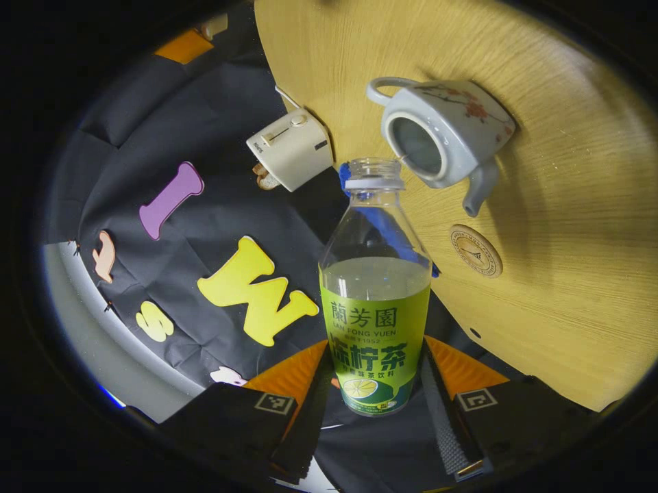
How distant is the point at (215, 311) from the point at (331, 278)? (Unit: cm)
71.8
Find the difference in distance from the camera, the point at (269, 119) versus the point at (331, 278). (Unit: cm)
47.1
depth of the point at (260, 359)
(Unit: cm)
68.3
